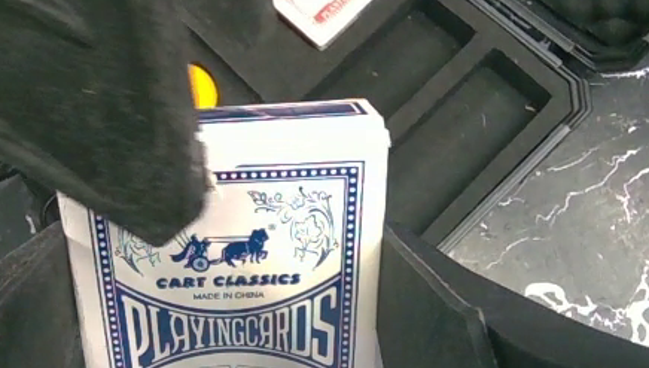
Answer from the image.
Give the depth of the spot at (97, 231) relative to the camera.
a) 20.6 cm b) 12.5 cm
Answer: b
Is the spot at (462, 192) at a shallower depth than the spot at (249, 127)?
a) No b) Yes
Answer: a
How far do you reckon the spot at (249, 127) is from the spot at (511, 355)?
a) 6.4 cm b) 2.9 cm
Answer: a
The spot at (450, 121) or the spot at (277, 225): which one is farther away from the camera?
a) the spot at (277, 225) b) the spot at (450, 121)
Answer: b
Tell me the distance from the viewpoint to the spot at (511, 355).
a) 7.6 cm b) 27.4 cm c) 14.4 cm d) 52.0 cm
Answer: a
